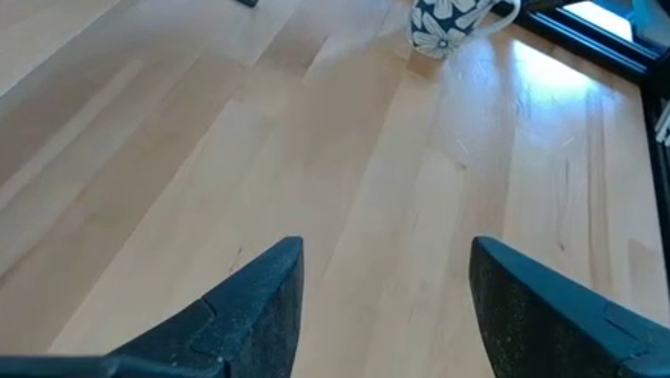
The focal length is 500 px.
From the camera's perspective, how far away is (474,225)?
0.47 metres

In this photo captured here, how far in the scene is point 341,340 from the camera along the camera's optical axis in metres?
0.36

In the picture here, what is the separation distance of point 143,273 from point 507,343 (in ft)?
1.01

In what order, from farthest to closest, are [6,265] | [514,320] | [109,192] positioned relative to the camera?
1. [109,192]
2. [6,265]
3. [514,320]

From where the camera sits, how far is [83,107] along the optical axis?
1.323ft

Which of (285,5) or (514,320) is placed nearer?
(514,320)

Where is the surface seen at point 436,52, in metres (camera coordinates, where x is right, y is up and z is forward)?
(0.121, 0.163, 0.584)

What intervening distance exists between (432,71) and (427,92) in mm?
41

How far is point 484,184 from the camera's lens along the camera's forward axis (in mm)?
501

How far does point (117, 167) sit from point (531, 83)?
0.51 m

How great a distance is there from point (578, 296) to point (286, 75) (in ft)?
1.48

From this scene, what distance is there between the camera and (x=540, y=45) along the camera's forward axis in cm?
69.3

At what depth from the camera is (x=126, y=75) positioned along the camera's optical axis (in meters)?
0.43

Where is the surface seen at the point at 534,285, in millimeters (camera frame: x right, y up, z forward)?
(32, -16, 81)

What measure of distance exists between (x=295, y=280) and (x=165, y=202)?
0.31 meters

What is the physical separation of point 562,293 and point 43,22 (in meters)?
0.27

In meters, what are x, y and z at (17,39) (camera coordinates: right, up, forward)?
(-0.155, 0.073, 0.238)

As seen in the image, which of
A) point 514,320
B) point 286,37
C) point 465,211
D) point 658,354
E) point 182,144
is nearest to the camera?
point 658,354

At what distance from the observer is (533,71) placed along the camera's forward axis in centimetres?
65.1

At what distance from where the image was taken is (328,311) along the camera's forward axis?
0.37 meters

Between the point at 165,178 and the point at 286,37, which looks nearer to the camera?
the point at 165,178

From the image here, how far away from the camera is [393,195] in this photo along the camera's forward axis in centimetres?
45.6

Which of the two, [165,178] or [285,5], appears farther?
[285,5]
